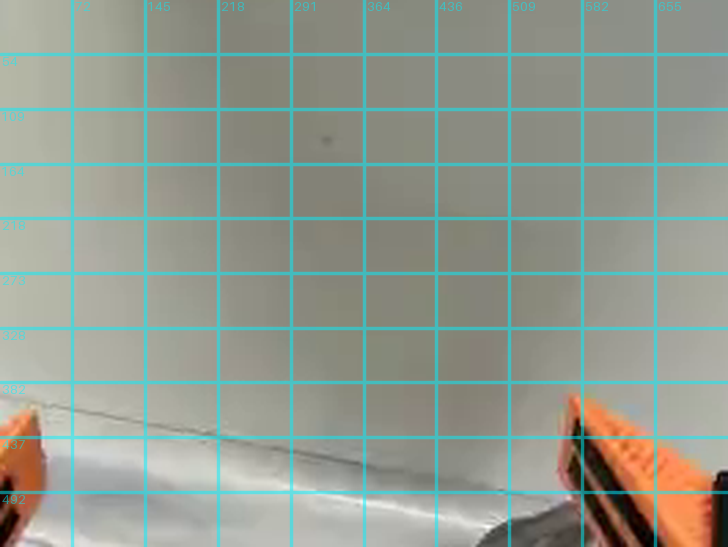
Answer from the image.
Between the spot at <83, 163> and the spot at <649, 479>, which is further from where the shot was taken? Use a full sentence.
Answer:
As for the spot at <649, 479> and the spot at <83, 163>, the farther away is the spot at <83, 163>.
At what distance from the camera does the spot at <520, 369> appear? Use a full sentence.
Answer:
From the viewpoint of this photo, the spot at <520, 369> is 330 mm away.
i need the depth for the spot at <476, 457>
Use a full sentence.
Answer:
From the look of it, the spot at <476, 457> is 371 mm from the camera.
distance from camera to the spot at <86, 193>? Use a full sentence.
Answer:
The image puts the spot at <86, 193> at a depth of 308 mm.
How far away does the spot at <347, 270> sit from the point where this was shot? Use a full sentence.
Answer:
Seen from the camera, the spot at <347, 270> lies at a depth of 310 mm.
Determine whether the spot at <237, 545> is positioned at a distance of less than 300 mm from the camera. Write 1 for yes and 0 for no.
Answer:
0
